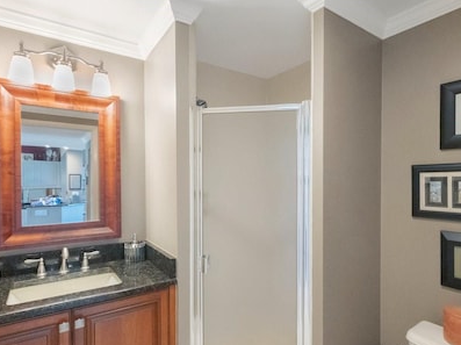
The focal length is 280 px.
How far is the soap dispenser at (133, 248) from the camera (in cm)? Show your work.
Endpoints: (134, 233), (134, 262)
Actual size ≈ 19.6 cm
Apparent size = 262 - 233 = 29 px
Depth = focal length · actual size / apparent size = 280 · 19.6 / 29 = 189.2 cm
